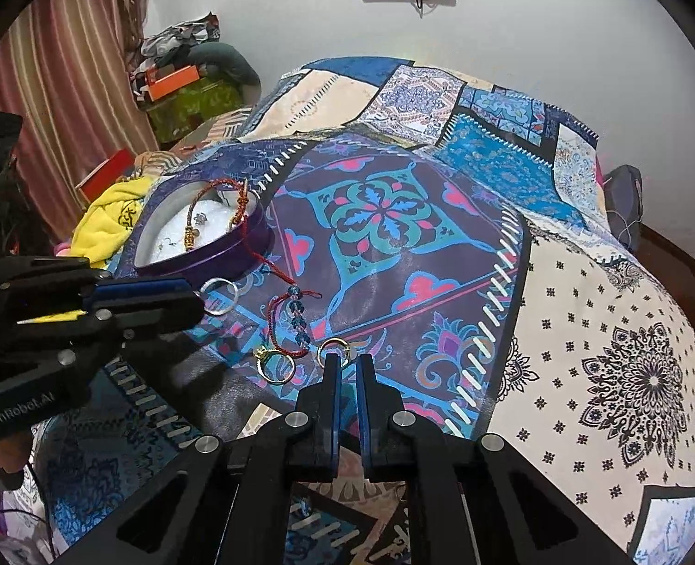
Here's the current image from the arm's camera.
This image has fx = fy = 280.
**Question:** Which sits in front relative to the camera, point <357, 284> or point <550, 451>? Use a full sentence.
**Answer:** Between point <357, 284> and point <550, 451>, the one closer to the camera is point <550, 451>.

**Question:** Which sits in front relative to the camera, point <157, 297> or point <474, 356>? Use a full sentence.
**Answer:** Between point <157, 297> and point <474, 356>, the one closer to the camera is point <157, 297>.

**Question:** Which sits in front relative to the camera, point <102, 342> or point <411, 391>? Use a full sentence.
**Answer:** Between point <102, 342> and point <411, 391>, the one closer to the camera is point <102, 342>.

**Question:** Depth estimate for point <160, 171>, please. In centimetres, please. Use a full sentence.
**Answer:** Seen from the camera, point <160, 171> lies at a depth of 69.4 cm.

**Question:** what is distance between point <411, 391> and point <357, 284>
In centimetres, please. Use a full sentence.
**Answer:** The real-world distance between point <411, 391> and point <357, 284> is approximately 7.1 cm.

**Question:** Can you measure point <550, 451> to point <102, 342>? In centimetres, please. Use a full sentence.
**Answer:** distance from point <550, 451> to point <102, 342> is roughly 20.6 cm

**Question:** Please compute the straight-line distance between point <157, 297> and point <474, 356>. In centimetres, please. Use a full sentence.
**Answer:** Taking depth into account, point <157, 297> and point <474, 356> are 16.3 cm apart.

